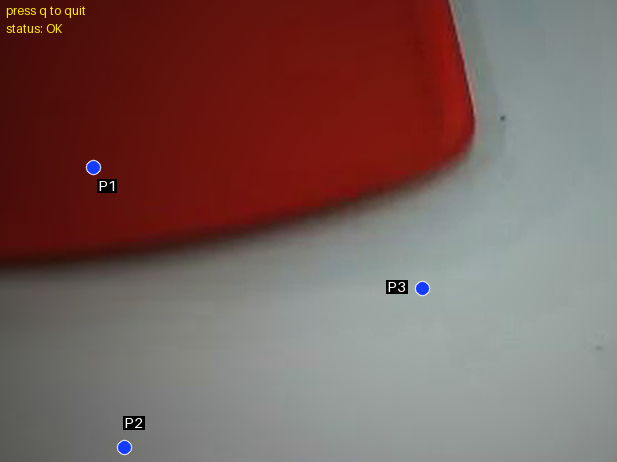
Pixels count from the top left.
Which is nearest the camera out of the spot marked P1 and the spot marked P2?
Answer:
The spot marked P2.
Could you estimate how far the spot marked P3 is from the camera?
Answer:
47.7 cm.
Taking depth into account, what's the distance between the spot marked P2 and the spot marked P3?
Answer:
11.4 cm.
